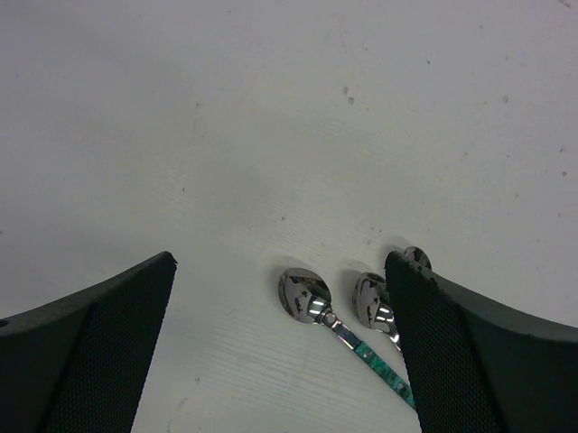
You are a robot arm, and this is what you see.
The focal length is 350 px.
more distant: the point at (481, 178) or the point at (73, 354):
the point at (481, 178)
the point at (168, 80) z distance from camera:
30.3cm
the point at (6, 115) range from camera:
27.4cm
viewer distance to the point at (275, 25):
32.7cm
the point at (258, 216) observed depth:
31.3cm
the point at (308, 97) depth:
33.0cm
